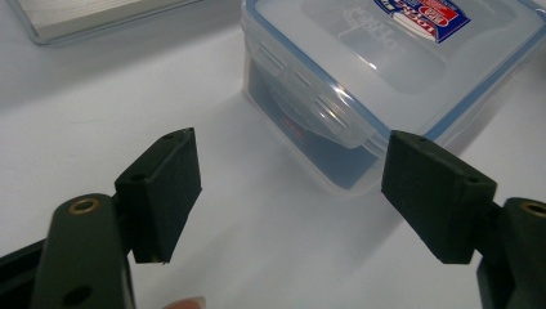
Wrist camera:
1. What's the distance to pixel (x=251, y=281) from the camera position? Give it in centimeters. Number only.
14.1
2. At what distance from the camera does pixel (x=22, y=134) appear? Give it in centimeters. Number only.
15.9
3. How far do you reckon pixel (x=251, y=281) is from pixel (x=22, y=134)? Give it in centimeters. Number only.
15.4
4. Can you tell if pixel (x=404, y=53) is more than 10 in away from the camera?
No.
